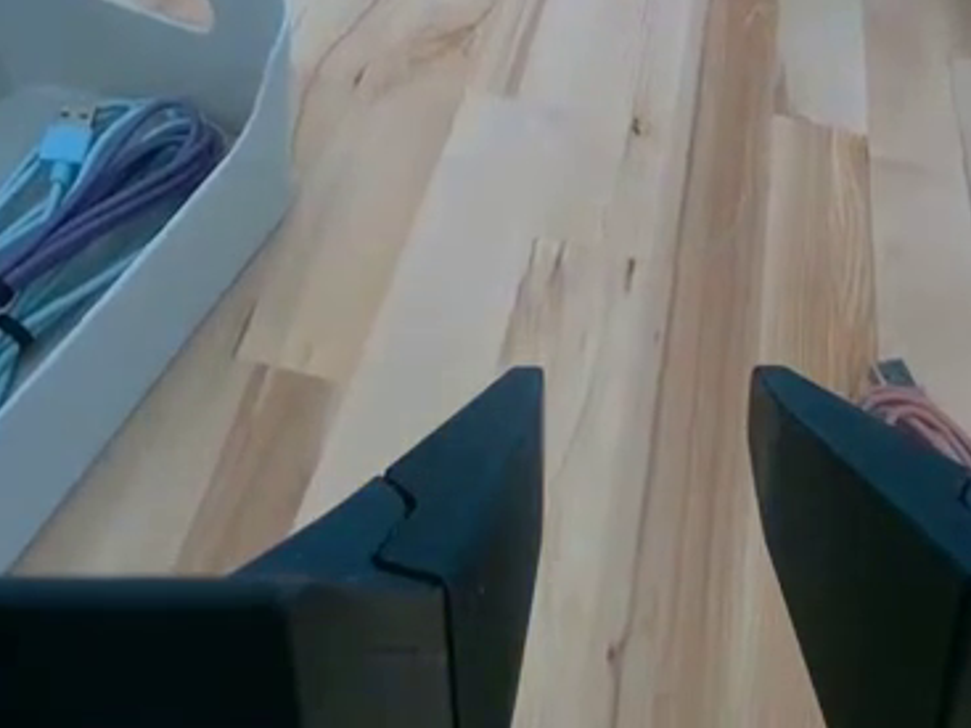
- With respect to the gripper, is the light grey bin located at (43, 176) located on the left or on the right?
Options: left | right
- left
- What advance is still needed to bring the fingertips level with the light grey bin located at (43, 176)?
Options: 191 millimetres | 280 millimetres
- 191 millimetres
